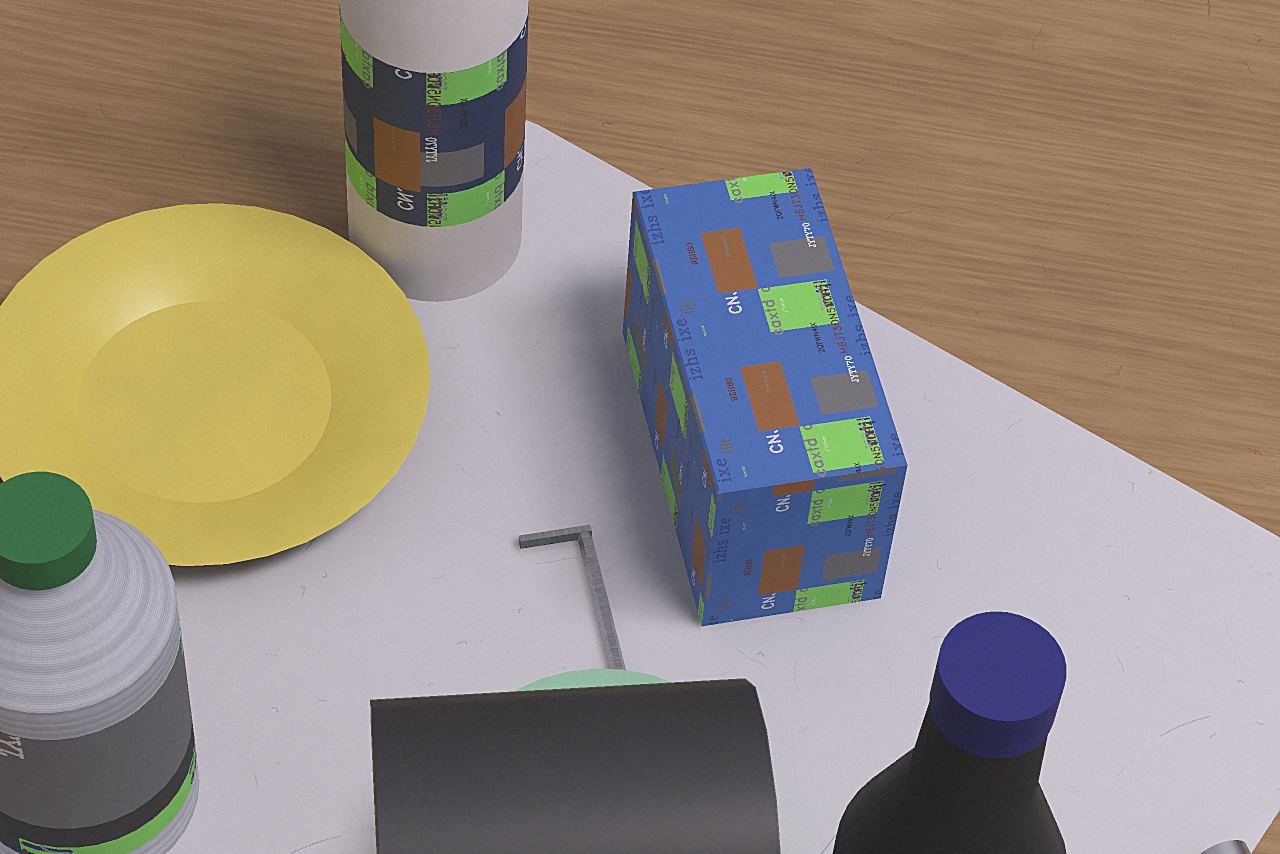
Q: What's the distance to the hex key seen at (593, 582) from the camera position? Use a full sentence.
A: Judging by eye, the hex key seen at (593, 582) is 40.2 in from the camera.
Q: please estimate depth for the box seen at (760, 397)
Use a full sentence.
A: Along the camera's viewing axis, the box seen at (760, 397) is 38.5 in out.
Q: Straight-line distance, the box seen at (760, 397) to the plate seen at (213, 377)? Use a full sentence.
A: The real-world distance between the box seen at (760, 397) and the plate seen at (213, 377) is approximately 7.8 in.
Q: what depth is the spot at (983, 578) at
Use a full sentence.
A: Measured from the camera, the spot at (983, 578) is 40.7 in away.
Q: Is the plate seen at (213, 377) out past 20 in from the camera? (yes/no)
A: Yes
